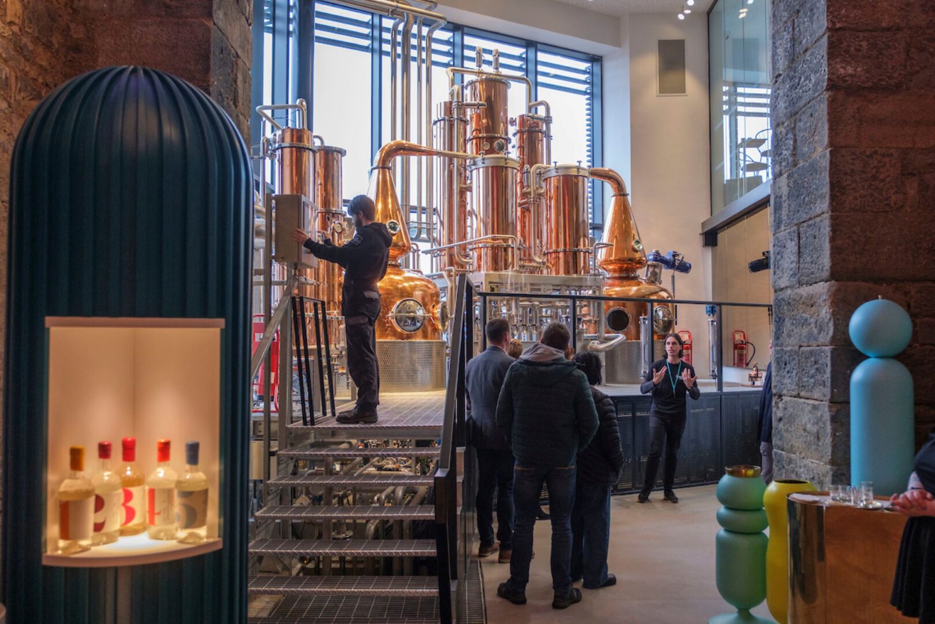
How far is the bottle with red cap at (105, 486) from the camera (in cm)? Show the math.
Endpoints: (106, 440), (107, 543)
Actual span ≈ 28.8 cm
Span in the image = sqrt((107 - 106)^2 + (543 - 440)^2) = 103 px
Focal length ≈ 750 px
Distance = focal length * actual span / span in the image = 750 * 28.8 / 103 = 209.7 cm
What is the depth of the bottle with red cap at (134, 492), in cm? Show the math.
Endpoints: (133, 437), (132, 535)
Actual span ≈ 28.7 cm
Span in the image = sqrt((133 - 132)^2 + (535 - 437)^2) = 98 px
Distance = focal length * actual span / span in the image = 750 * 28.7 / 98 = 219.6 cm
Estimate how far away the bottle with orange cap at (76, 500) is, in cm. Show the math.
Endpoints: (76, 445), (76, 553)
Actual span ≈ 29.2 cm
Span in the image = 553 - 445 = 108 px
Distance = focal length * actual span / span in the image = 750 * 29.2 / 108 = 202.8 cm
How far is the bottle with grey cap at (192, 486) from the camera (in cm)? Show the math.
Endpoints: (192, 441), (192, 544)
Actual span ≈ 29.4 cm
Span in the image = 544 - 441 = 103 px
Distance = focal length * actual span / span in the image = 750 * 29.4 / 103 = 214.1 cm
